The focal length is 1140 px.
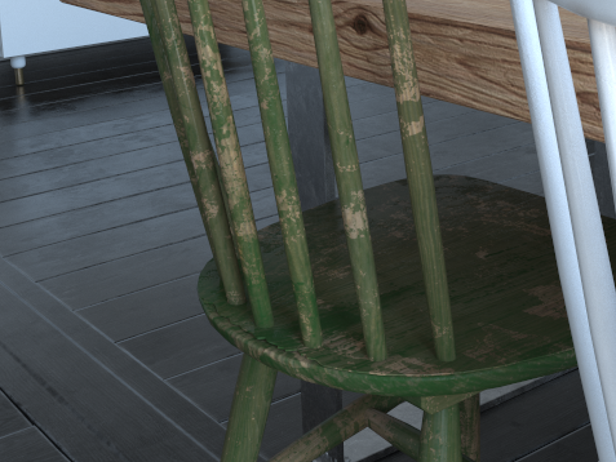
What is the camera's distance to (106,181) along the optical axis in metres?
2.85

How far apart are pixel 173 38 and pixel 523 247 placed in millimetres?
413

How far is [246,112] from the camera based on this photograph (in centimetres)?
343

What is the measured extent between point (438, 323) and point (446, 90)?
0.61 feet

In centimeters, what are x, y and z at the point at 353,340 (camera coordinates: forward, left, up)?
(95, -4, -9)

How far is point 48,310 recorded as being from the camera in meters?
2.13

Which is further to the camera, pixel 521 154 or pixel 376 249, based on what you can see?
pixel 521 154

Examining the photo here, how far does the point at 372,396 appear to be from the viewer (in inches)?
50.6

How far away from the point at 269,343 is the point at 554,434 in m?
0.82

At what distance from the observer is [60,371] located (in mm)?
1897

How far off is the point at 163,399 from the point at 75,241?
753 mm

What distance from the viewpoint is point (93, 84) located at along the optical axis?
3888 mm

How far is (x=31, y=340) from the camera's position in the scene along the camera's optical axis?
6.59 ft

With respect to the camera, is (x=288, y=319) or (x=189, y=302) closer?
(x=288, y=319)

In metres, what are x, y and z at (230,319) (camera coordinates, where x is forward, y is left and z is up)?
(0.99, 0.07, -0.07)

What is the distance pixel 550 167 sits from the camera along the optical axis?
2.20ft

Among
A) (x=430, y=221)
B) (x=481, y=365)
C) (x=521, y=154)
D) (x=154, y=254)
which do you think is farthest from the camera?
(x=521, y=154)

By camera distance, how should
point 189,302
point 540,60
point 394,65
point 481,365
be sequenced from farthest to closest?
point 189,302 > point 481,365 > point 394,65 > point 540,60

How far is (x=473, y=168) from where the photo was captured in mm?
2808

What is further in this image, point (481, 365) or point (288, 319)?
point (288, 319)

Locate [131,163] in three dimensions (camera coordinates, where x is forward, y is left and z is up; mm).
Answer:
(2989, 460, 178)

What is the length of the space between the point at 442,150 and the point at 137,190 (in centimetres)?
79

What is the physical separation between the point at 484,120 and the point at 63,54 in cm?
191
